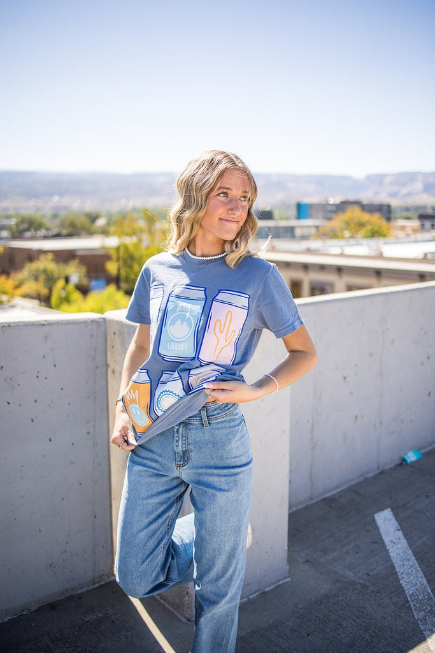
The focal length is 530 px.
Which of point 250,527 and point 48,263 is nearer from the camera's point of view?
point 250,527

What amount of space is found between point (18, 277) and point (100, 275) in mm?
11551

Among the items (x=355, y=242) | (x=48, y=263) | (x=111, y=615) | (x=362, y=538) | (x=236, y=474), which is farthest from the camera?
(x=48, y=263)

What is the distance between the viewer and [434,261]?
14750 mm

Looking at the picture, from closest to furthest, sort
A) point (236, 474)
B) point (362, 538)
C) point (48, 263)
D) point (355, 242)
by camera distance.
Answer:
point (236, 474)
point (362, 538)
point (355, 242)
point (48, 263)

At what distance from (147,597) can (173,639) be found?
0.38 metres

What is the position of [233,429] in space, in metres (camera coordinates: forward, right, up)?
(1.82, 0.06, -0.36)

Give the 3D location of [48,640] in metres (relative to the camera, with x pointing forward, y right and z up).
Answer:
(2.37, -0.76, -1.41)

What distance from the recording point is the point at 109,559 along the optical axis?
2885 millimetres

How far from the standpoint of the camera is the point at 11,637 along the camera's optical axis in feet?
7.82

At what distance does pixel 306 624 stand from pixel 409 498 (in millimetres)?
1663

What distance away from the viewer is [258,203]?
199 centimetres

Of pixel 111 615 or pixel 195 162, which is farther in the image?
pixel 111 615

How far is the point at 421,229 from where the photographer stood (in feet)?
130

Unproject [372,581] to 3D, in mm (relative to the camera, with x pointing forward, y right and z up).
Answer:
(2912, 857, -1413)

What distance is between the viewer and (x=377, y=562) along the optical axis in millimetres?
3098

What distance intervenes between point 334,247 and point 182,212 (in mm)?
35320

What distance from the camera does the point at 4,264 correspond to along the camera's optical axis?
7656 centimetres

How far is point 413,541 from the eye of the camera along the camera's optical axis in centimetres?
330

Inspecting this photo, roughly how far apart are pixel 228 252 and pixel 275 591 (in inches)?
77.4

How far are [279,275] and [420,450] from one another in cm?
360

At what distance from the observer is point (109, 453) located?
2834 millimetres

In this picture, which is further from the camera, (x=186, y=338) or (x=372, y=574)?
(x=372, y=574)
